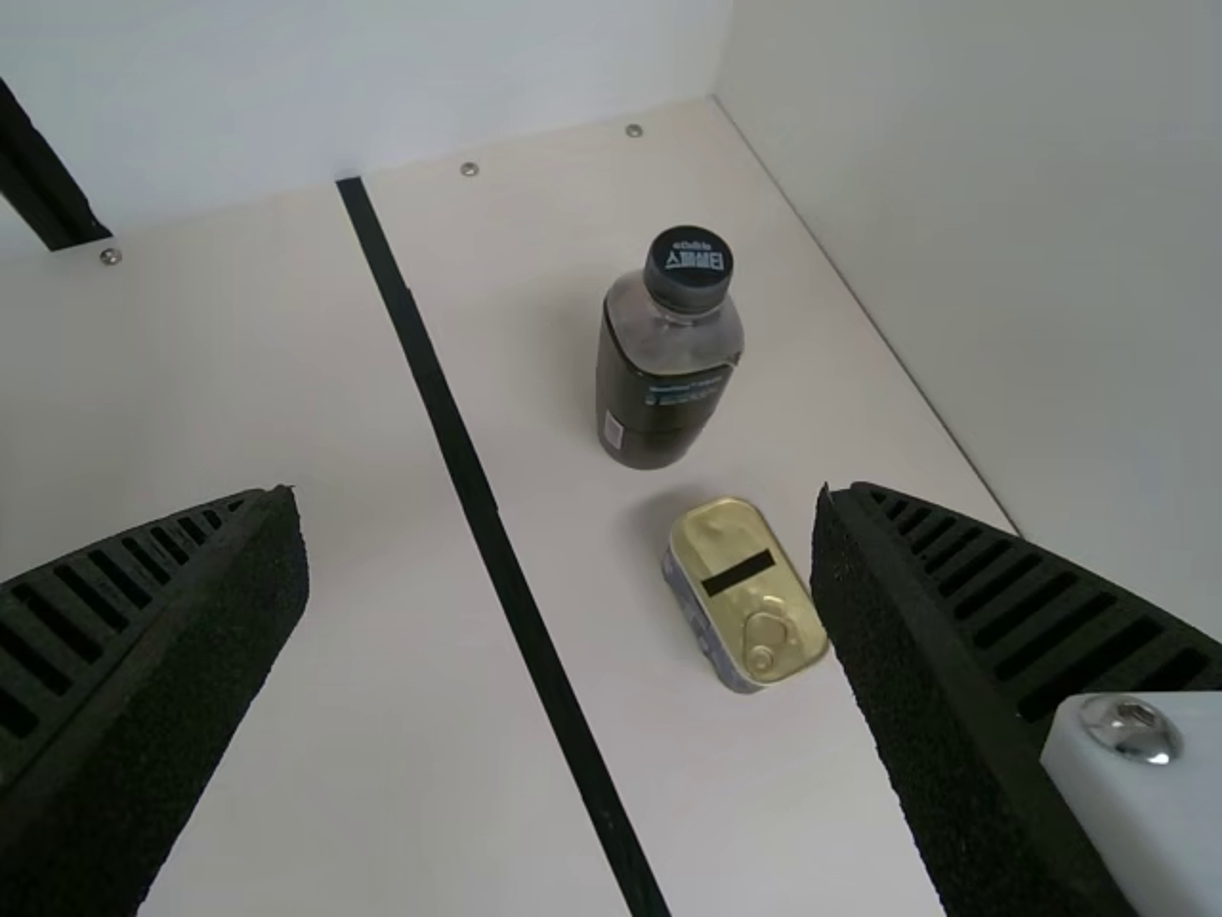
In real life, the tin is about 10 centimeters long.
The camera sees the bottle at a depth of 37 centimeters.
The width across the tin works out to 6 centimeters.
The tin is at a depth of 40 centimeters.
